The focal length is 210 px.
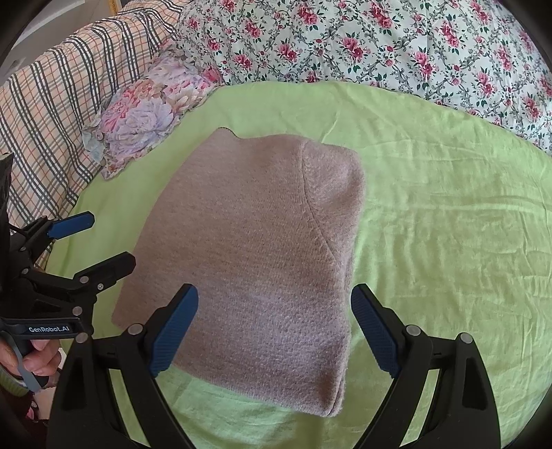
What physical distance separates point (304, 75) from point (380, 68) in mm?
172

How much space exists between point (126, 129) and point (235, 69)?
32.1 cm

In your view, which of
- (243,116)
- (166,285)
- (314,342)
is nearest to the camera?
(314,342)

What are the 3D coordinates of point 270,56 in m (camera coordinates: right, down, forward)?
(-0.008, -0.379, 0.356)

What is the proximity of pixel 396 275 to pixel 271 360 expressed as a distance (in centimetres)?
13.6

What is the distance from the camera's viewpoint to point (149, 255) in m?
0.176

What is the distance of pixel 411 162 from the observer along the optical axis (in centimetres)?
24.4

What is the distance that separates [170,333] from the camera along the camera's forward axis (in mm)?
73

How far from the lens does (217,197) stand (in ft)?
0.636

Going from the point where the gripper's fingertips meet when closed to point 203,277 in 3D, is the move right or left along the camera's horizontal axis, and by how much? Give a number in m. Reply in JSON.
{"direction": "left", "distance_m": 0.056}

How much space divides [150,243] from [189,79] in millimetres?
521

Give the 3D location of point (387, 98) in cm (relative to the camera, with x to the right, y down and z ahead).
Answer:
(20.5, -23.3, 29.0)

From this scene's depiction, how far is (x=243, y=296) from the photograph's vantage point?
145 millimetres

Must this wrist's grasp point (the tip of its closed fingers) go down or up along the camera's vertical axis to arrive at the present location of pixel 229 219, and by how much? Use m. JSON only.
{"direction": "up", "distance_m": 0.044}

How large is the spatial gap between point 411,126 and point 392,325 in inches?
13.16

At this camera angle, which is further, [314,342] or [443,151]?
[443,151]

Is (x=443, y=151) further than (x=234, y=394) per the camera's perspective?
Yes

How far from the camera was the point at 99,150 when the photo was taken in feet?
1.375

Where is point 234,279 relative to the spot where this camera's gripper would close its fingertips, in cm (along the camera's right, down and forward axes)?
(-3.0, 0.1, 2.2)

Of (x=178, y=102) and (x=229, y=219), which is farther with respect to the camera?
(x=178, y=102)

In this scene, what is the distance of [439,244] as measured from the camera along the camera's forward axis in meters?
0.176

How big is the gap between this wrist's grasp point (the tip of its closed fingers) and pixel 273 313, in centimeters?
2.3

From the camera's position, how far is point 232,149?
0.818 feet

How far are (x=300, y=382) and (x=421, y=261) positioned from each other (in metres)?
0.158

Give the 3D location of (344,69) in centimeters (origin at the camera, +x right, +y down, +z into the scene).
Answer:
(14.0, -31.5, 32.0)

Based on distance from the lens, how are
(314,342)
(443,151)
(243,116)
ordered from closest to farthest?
(314,342), (443,151), (243,116)

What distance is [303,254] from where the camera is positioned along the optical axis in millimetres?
151
